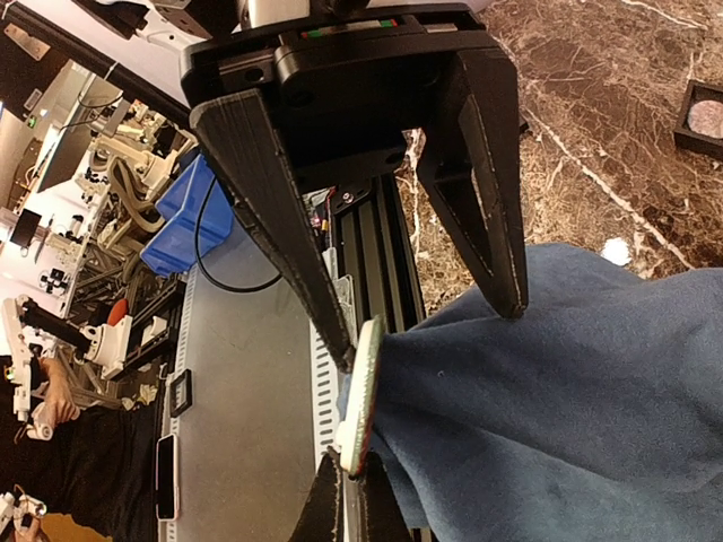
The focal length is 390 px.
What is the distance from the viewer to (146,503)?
0.654 m

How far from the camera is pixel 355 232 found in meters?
0.476

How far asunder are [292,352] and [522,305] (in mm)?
383

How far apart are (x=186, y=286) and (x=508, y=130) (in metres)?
0.782

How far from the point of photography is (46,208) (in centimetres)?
282.3

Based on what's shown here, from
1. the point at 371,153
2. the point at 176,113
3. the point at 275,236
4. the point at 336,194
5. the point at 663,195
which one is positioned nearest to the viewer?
the point at 275,236

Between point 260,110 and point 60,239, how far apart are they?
348.5 centimetres

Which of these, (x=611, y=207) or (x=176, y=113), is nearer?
(x=611, y=207)

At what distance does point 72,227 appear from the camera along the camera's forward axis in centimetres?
301.2

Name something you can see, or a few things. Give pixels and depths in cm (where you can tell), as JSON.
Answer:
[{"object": "cloth", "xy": [588, 395]}, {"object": "brooch", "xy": [362, 395], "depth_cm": 8.3}]

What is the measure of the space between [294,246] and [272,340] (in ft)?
1.395

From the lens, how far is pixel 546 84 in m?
0.362

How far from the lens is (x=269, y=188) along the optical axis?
90 millimetres

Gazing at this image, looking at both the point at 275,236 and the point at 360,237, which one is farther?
the point at 360,237

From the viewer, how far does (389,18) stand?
0.098m

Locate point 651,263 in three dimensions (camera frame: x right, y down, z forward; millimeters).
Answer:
(229, -6, 234)

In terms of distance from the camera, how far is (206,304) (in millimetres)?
675

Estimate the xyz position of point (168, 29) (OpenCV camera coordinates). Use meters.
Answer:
(-0.191, -0.252, 0.319)
